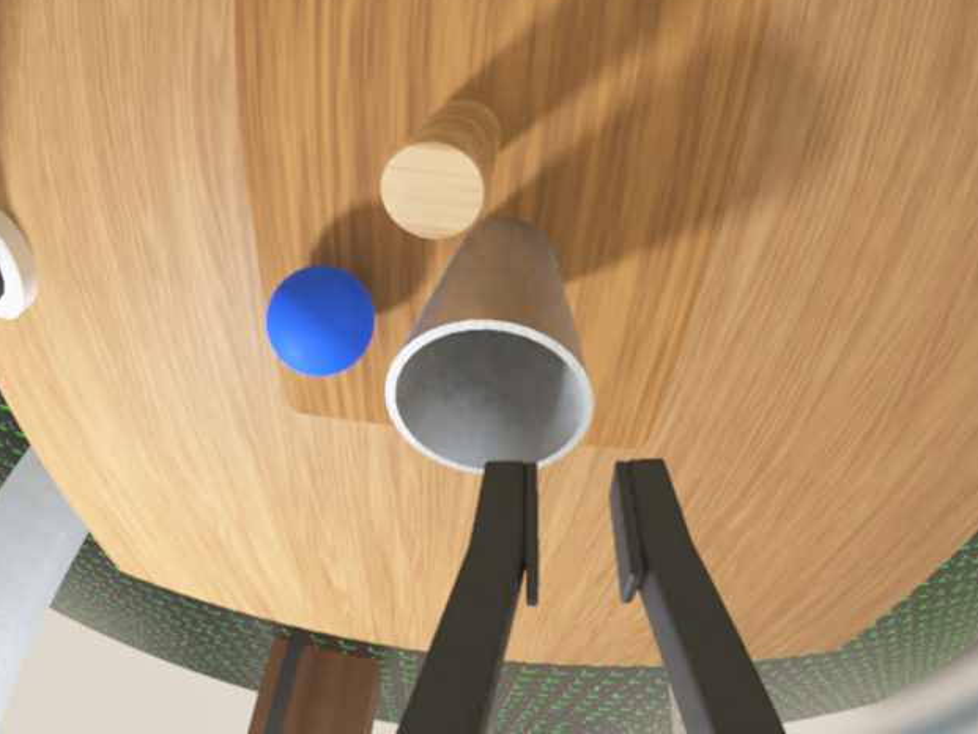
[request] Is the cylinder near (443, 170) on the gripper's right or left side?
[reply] left
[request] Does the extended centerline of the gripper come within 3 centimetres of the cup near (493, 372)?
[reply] no
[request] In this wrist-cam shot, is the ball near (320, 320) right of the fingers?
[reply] no
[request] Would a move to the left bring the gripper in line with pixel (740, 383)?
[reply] no
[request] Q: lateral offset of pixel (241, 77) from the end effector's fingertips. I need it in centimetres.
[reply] 15 centimetres to the left
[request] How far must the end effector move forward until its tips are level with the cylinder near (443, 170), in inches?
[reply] 4 inches
